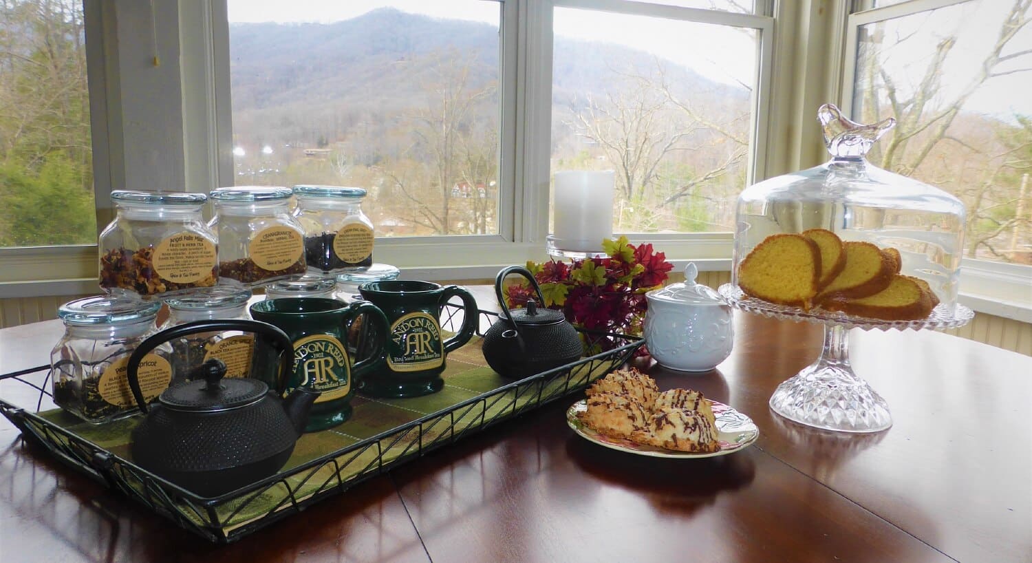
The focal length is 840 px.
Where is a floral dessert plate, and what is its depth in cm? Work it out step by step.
Position in the image: (726, 429)
Edge pixels: (567, 422), (759, 435)
Size in the image = √((759 − 567)² + (435 − 422)²) = 192 px
Real size ≈ 19.3 cm
Depth = focal length × real size / size in the image = 840 × 19.3 / 192 = 84.4 cm
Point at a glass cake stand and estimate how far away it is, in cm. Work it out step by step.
Position in the image: (833, 368)
Edge pixels: (732, 306), (973, 316)
Size in the image = √((973 − 732)² + (316 − 306)²) = 241 px
Real size ≈ 26.9 cm
Depth = focal length × real size / size in the image = 840 × 26.9 / 241 = 93.8 cm
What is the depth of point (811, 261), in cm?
96.9
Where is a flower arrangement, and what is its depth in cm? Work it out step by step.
Position in the image: (598, 288)
Edge pixels: (506, 299), (664, 280)
Size in the image = √((664 − 506)² + (299 − 280)²) = 159 px
Real size ≈ 22.4 cm
Depth = focal length × real size / size in the image = 840 × 22.4 / 159 = 118.3 cm
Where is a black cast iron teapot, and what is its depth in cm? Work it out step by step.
Position in the image: (220, 416)
Edge pixels: (133, 461), (292, 368)
Size in the image = √((292 − 133)² + (461 − 368)²) = 184 px
Real size ≈ 14.7 cm
Depth = focal length × real size / size in the image = 840 × 14.7 / 184 = 67.1 cm
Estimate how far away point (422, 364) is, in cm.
91.0
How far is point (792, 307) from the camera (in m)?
0.951
